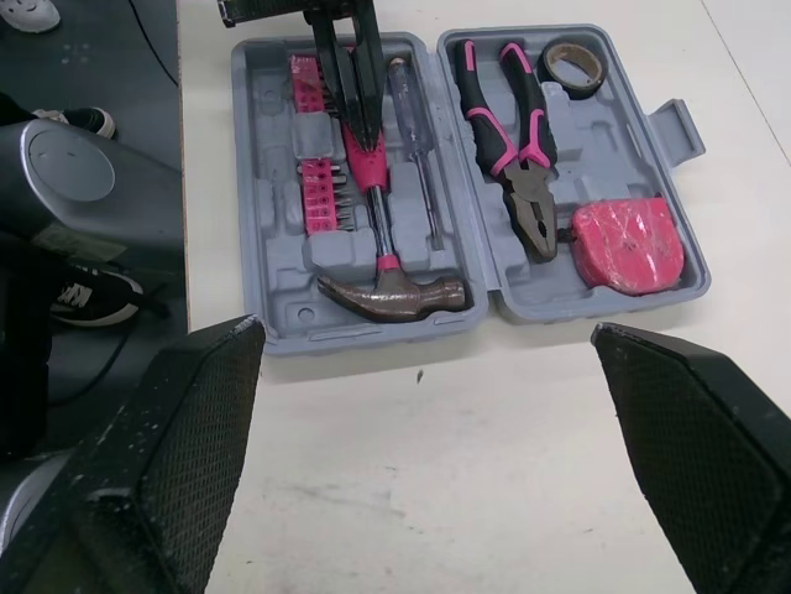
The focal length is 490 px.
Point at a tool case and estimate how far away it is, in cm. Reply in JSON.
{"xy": [619, 151], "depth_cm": 30.1}
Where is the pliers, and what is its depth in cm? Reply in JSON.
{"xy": [520, 170], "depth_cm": 27.4}
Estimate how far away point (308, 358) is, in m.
0.247
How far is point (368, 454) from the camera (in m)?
0.235
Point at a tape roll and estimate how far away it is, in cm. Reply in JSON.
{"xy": [564, 52], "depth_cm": 31.9}
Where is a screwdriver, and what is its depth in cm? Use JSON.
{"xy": [410, 114], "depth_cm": 28.7}
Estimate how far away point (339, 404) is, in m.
0.241
